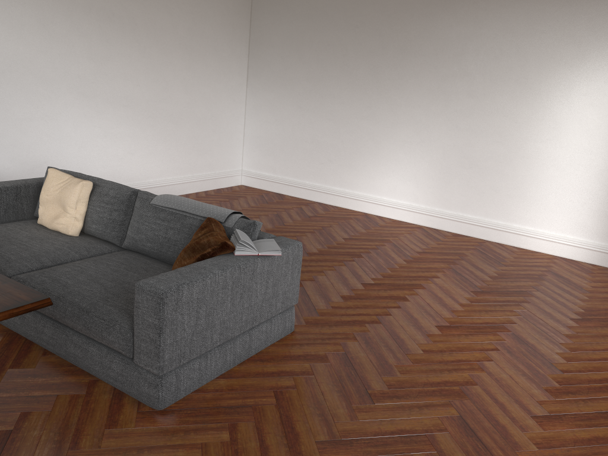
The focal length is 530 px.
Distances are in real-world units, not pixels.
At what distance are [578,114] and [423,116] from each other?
1.75m

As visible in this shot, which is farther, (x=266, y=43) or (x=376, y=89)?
(x=266, y=43)

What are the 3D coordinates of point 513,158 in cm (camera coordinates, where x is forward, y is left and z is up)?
(617, -246, 95)

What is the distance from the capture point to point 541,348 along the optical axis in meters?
3.73

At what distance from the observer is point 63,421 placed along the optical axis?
2.50m

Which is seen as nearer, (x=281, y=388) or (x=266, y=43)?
(x=281, y=388)

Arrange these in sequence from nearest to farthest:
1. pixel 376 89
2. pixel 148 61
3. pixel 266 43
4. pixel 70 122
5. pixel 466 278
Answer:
pixel 466 278 → pixel 70 122 → pixel 148 61 → pixel 376 89 → pixel 266 43

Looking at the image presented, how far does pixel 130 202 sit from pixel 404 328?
7.27 feet

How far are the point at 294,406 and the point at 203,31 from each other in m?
5.77

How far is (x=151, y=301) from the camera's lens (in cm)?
250

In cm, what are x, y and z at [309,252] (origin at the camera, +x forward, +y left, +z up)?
(538, -6, -13)

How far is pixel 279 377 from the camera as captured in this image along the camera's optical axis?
3050mm

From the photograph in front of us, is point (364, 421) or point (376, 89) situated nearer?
point (364, 421)

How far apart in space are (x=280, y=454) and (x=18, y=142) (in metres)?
4.45

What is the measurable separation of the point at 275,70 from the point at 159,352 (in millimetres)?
5977

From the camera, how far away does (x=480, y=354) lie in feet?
11.7

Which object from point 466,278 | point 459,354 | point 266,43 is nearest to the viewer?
point 459,354

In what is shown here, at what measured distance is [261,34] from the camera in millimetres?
7715

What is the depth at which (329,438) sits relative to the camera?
8.41 feet

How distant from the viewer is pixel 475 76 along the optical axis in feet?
20.4

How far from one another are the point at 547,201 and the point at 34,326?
5374 millimetres

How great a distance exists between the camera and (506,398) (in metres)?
3.06

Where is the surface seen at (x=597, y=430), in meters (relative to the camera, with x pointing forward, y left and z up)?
(2.84, -1.58, -1.03)
